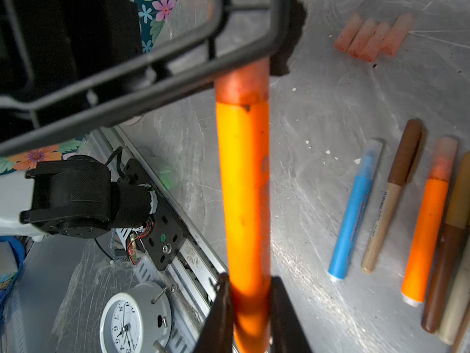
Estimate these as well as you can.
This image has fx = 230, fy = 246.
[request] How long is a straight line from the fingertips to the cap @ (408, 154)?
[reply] ~19.4cm
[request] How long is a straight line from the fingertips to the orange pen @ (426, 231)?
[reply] ~17.7cm
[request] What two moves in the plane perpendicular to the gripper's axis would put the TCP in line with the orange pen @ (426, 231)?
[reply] 14.8cm right and 4.8cm down
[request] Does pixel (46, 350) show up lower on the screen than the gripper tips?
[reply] yes
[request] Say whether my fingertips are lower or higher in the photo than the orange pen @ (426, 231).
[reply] lower
